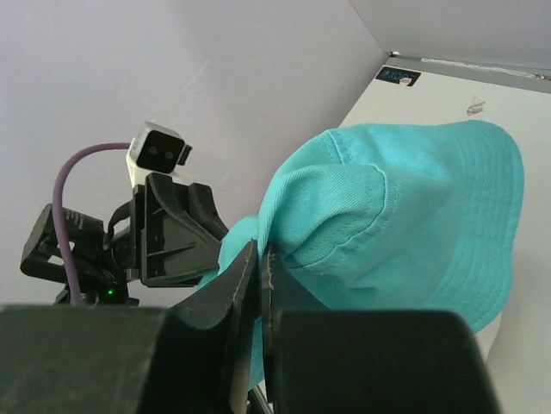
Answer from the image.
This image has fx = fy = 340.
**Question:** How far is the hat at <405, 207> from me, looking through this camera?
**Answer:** around 15.1 centimetres

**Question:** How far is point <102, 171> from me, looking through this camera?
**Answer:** around 64.5 centimetres

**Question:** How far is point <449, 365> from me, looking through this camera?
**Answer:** around 3.0 centimetres

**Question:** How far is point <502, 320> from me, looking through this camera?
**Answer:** around 43.8 centimetres

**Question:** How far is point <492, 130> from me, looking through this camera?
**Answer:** around 18.4 centimetres

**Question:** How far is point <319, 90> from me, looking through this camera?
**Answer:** around 78.3 centimetres

